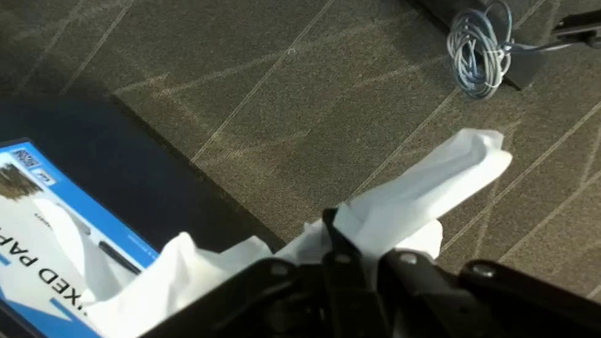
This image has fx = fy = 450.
1. For the spot at pixel x=405, y=97 and the spot at pixel x=305, y=276, whose distance to the camera is larger?
spot at pixel x=405, y=97
2. Is the spot at pixel x=349, y=128 or the spot at pixel x=432, y=277 the nearer one?
spot at pixel x=432, y=277
3. the depth at the spot at pixel x=193, y=122, in metres?
0.957
4. Which sits in front relative to the camera, the spot at pixel x=127, y=154 or the spot at pixel x=355, y=128?
spot at pixel x=127, y=154
5. Please estimate how far the spot at pixel x=405, y=97 lies from the spot at pixel x=193, y=122. Answer in metres.
0.444
